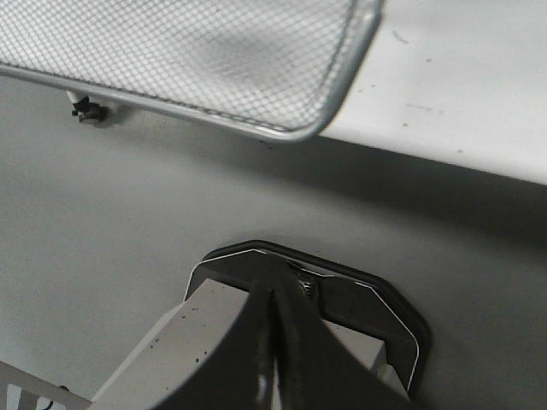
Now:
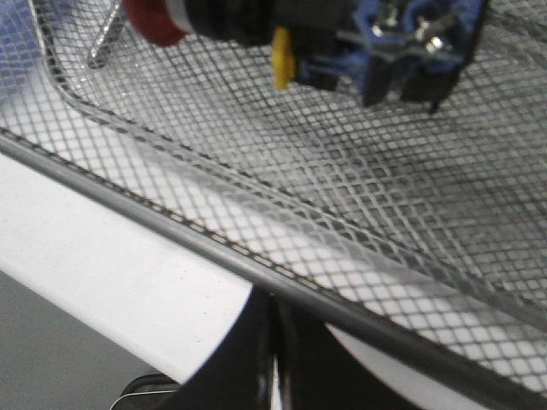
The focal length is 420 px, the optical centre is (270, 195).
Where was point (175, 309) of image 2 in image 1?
[168, 51]
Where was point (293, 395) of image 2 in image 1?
on the gripper
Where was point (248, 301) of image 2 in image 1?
on the gripper
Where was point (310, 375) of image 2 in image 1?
on the gripper
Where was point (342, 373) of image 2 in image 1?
on the gripper
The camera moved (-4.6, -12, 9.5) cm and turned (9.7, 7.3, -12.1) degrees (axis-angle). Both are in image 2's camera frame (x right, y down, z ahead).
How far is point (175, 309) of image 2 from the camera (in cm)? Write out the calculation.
In image 1: (168, 51)
Lens distortion: small
Corrected for the turn = (168, 51) rotated by (-9.7, -7.3, 12.1) degrees = (141, 100)
Shift in y = 100 − 309 = -209 px
Pixels from centre = 100 − 195 = -95 px
Depth = (focal length × move down − pixels from centre × move ahead) / shift = (420 × (-12) − (-95) × 9.5) / (-209) = (-5040 − (-902.5)) / (-209) = -4137.5 / (-209) = 19.8 cm
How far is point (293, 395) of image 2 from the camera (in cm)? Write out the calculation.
In image 1: it moves with the camera, so can't triangulate
Depth ≈ 6.3 cm
